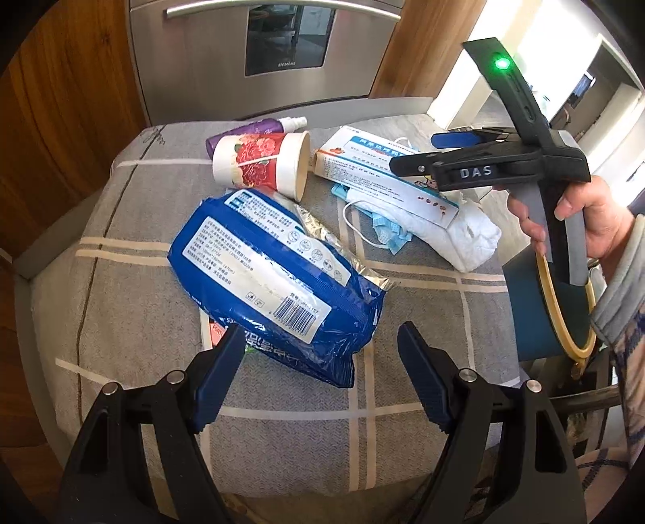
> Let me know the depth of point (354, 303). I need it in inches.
Approx. 6.7in.
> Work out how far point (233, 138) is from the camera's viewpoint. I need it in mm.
Approx. 193mm.
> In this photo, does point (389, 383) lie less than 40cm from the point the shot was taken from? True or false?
True.
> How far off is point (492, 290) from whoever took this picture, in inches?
Approx. 9.5in.
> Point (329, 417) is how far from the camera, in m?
Approx. 0.165m.
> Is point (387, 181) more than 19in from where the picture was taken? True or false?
False.
